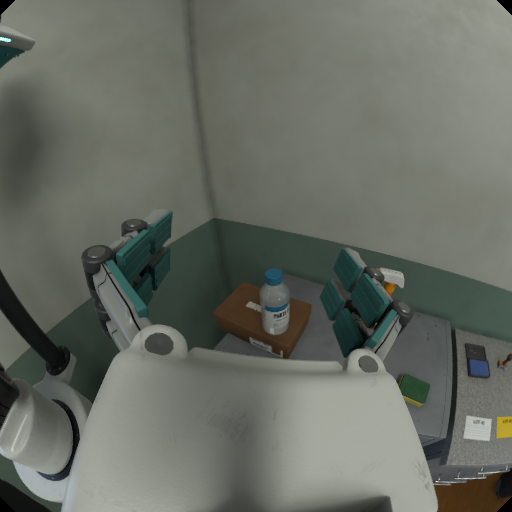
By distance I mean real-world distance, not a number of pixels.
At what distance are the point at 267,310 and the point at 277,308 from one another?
0.026 metres

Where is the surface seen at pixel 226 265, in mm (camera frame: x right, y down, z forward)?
(-155, 50, 1105)

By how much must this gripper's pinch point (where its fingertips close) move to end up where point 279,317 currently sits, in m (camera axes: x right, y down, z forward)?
(0.058, 0.147, 0.348)

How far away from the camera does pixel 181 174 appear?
751mm

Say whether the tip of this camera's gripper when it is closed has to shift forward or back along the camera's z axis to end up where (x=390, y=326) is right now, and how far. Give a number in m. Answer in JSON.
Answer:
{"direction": "back", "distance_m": 0.074}

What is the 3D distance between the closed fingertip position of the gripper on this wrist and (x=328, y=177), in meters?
0.553

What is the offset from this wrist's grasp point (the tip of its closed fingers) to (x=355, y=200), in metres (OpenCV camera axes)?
(0.304, -0.171, 0.432)

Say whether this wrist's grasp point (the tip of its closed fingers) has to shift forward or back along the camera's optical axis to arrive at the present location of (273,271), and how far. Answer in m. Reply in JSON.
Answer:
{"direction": "forward", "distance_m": 0.324}

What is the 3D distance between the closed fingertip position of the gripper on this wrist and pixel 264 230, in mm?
702

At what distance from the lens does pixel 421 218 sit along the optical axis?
0.480 metres

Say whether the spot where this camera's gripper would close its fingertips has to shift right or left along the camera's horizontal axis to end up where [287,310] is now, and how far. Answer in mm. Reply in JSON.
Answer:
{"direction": "right", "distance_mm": 79}

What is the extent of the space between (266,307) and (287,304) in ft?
0.167

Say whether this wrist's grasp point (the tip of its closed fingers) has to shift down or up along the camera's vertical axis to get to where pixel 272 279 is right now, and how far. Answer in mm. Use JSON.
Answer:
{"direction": "down", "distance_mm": 49}

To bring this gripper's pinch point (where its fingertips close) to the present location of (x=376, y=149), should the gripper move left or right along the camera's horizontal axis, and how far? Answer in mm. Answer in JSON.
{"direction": "right", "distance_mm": 333}

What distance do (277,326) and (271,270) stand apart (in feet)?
0.500

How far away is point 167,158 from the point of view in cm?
67.5

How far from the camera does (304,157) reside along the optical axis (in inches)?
23.65

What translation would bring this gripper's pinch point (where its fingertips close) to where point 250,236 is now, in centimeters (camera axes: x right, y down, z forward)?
(-2.2, -8.5, 75.3)

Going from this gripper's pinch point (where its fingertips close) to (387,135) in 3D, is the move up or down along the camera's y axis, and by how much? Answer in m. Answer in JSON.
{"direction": "up", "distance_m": 0.325}

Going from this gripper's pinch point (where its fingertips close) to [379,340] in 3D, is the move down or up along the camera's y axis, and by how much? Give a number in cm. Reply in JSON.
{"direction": "down", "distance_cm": 3.0}
